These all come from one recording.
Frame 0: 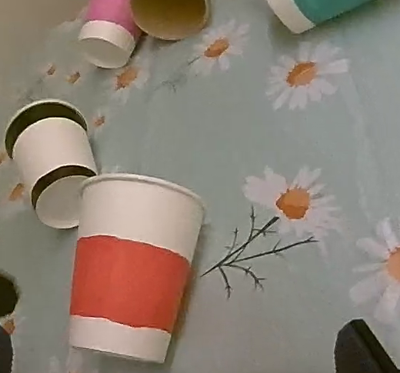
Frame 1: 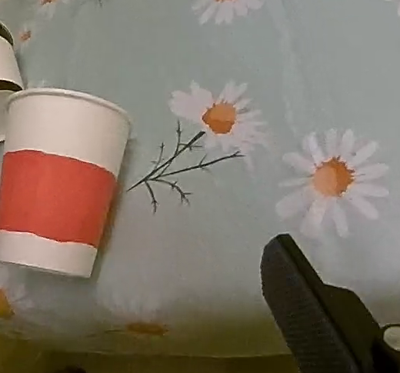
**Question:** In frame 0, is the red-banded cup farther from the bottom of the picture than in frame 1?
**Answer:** no

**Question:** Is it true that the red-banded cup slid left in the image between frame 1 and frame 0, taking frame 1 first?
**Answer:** no

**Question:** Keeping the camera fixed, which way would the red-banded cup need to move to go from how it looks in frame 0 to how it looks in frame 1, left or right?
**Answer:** left

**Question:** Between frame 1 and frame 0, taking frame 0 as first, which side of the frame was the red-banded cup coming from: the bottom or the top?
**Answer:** the bottom

